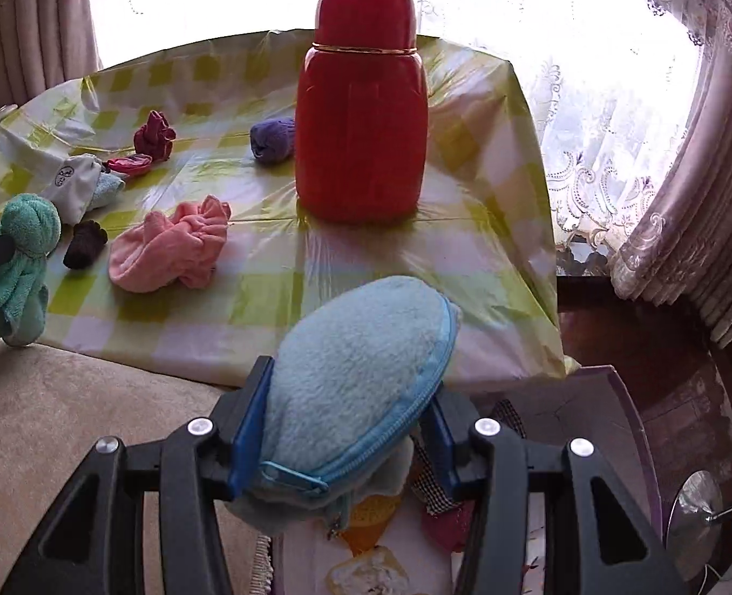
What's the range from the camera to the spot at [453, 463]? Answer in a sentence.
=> The spot at [453, 463] is at a depth of 73 mm.
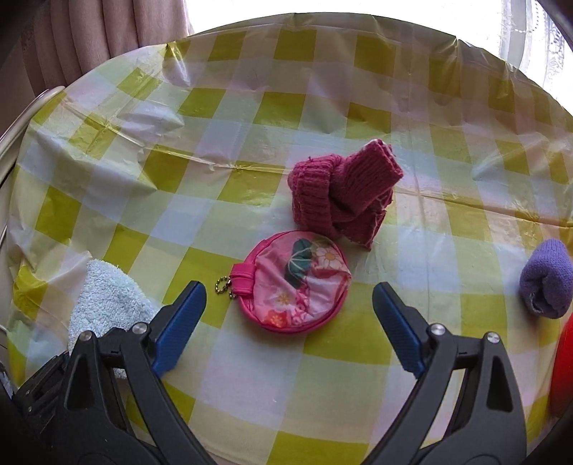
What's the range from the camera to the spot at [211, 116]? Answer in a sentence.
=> The spot at [211, 116] is at a depth of 247 mm.
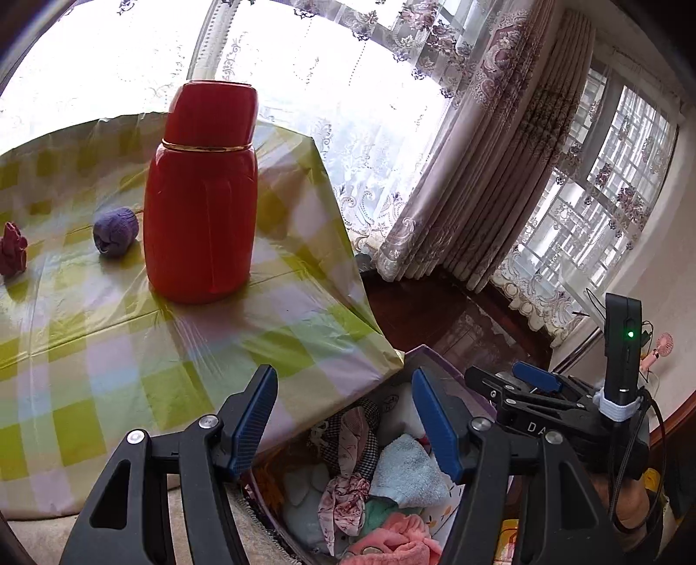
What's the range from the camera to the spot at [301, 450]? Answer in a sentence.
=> The spot at [301, 450] is at a depth of 292 mm.
